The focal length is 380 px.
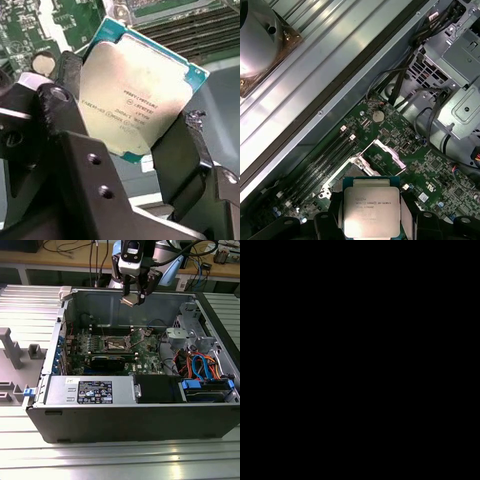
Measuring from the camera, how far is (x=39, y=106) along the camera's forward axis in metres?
0.109

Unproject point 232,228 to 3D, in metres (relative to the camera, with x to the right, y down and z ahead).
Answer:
(0.027, 0.026, 0.093)

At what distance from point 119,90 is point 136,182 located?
106 millimetres

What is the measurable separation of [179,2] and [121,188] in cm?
25.1

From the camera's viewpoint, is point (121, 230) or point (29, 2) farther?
point (29, 2)

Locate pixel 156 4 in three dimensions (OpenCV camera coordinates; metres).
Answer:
(0.029, -0.093, 0.305)

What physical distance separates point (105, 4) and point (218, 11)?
0.093 metres

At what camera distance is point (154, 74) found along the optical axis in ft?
0.462

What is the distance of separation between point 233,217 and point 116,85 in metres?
0.066

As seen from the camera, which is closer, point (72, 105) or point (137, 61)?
point (72, 105)

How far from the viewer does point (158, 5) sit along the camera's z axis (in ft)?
1.001

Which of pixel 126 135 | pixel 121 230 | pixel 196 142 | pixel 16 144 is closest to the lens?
pixel 121 230

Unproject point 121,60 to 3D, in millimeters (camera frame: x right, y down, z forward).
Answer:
(0, -22, 138)

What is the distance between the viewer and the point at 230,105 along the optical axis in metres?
0.291

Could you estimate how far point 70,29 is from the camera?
1.040 ft

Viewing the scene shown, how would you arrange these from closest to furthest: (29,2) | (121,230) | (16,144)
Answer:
(121,230)
(16,144)
(29,2)

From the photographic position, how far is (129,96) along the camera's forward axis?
0.144 meters

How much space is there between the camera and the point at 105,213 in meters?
0.074

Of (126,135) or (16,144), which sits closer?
(16,144)

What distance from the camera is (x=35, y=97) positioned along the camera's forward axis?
0.113 meters

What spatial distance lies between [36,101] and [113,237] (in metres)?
0.055

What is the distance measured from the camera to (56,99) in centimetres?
11.1

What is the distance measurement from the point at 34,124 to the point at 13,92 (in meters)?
0.012
